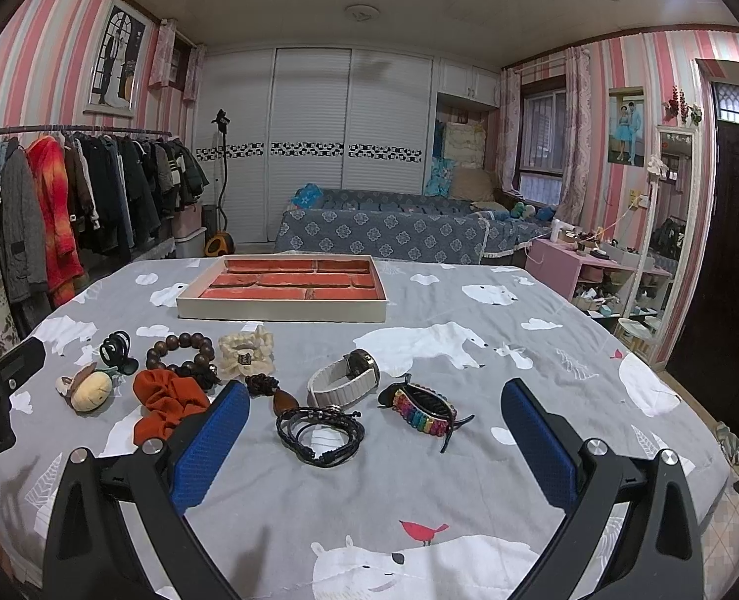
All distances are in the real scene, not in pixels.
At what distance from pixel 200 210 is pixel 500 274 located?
10.572 ft

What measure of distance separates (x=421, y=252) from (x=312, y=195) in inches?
61.69

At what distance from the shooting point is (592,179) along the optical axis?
1.935m

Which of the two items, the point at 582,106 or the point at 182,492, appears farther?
the point at 582,106

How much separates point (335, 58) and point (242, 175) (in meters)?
1.863

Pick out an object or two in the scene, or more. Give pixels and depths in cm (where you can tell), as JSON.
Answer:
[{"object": "tray", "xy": [282, 312], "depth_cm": 43.5}, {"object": "black cord bracelet", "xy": [321, 435]}]

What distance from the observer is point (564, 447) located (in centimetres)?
6.3

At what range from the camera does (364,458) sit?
0.746 feet

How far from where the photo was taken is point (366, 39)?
271.8cm

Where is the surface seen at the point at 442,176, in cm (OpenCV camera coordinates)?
(92.8, -157.8, 359.7)

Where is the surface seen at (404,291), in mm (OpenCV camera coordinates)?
(65, -15, 567)

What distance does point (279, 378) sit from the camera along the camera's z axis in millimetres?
320

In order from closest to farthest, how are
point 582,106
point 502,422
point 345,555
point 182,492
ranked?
1. point 182,492
2. point 345,555
3. point 502,422
4. point 582,106

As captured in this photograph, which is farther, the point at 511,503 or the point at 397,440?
the point at 397,440

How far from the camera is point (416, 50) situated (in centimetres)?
284.4

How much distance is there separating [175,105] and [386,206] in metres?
2.798

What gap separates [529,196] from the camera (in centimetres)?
318.6

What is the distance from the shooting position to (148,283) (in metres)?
0.520
